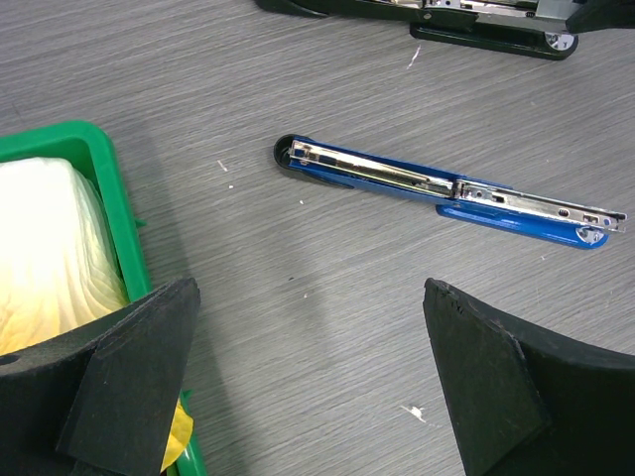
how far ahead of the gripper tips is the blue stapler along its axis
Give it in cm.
13 cm.
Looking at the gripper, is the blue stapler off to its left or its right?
Right.
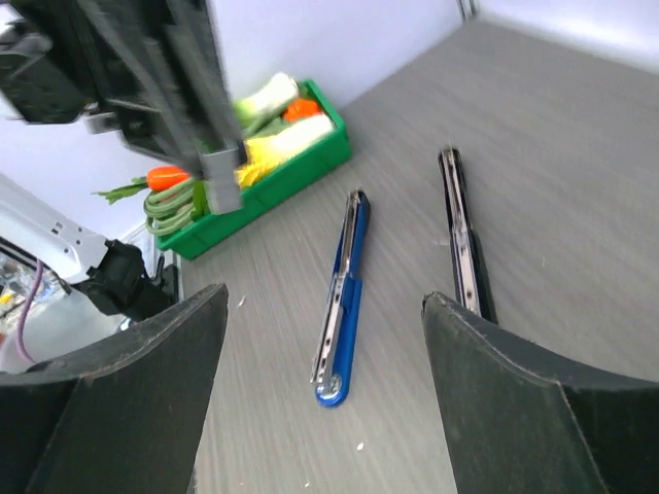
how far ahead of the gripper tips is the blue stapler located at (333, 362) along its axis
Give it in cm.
10 cm.
